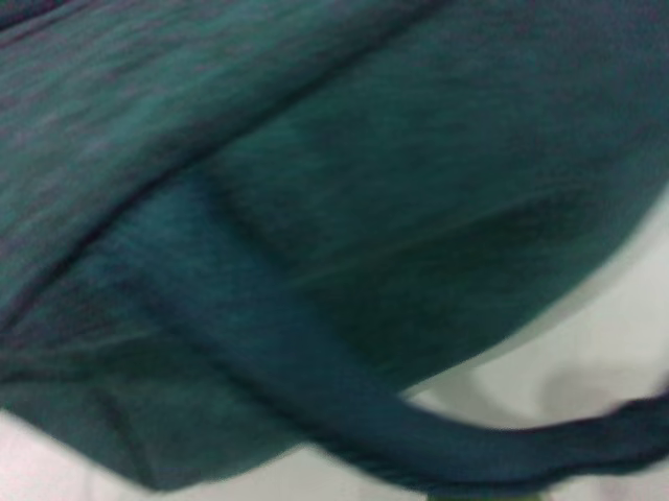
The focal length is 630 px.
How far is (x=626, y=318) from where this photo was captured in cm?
28.0

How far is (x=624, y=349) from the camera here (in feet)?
0.905

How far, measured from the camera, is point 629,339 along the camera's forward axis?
0.277 meters

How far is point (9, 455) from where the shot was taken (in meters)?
0.271

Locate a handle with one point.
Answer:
[315,387]

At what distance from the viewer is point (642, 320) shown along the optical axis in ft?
0.917
